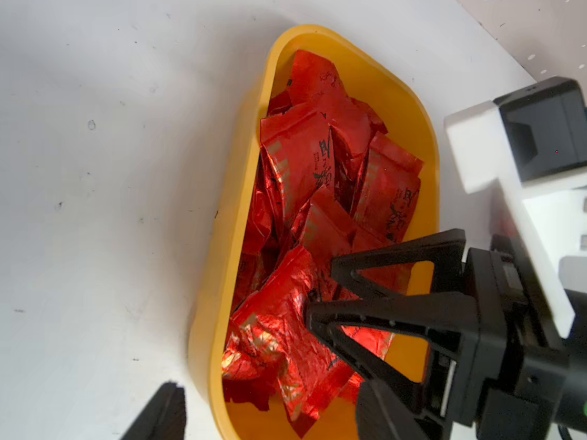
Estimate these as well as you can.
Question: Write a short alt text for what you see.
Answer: A black robotic gripper reaches into a yellow bin of red foil packets on a white surface.

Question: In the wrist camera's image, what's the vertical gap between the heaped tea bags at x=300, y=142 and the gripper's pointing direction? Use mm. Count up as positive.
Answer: +21

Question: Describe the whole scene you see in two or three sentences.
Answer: A yellow container filled with shiny red foil packets sits on a white, slightly marked surface. A black robotic gripper with a white and black device above it reaches in from the right, over the packets. Dark, blurry finger tips show at the bottom edge of the view.

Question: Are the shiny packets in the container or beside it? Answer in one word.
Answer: In

